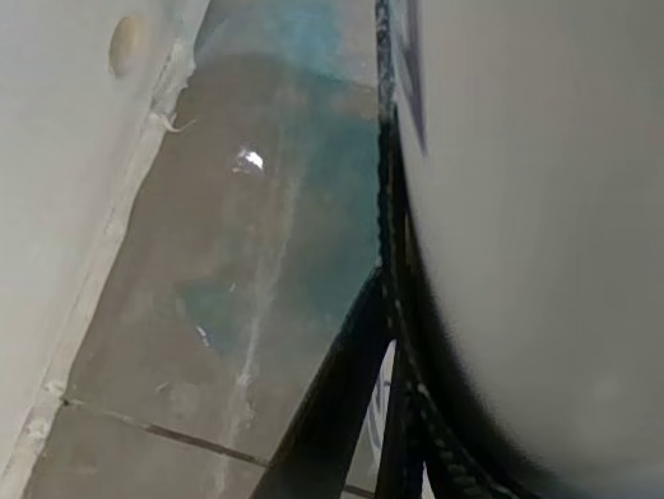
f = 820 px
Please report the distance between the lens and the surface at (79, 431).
approx. 24.9 cm
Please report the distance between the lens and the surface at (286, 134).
approx. 26.7 cm
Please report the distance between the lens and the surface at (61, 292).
approx. 25.3 cm
